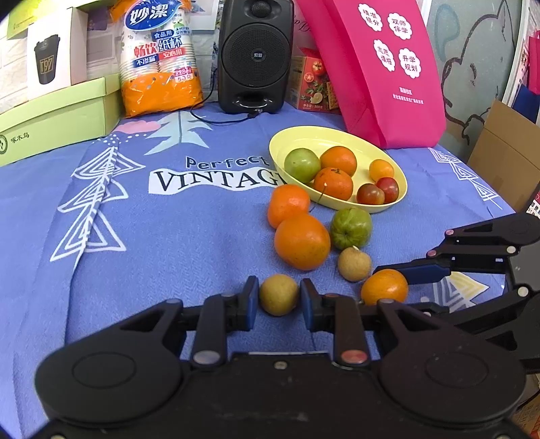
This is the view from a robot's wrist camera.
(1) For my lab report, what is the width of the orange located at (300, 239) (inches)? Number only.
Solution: 1.6
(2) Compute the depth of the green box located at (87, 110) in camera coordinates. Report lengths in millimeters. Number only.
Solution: 262
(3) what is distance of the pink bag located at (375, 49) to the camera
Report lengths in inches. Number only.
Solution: 14.2
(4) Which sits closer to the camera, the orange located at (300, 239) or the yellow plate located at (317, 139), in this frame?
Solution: orange
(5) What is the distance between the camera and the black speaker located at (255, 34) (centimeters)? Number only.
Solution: 32.5
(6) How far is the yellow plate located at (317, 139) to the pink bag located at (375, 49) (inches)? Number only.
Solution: 9.1
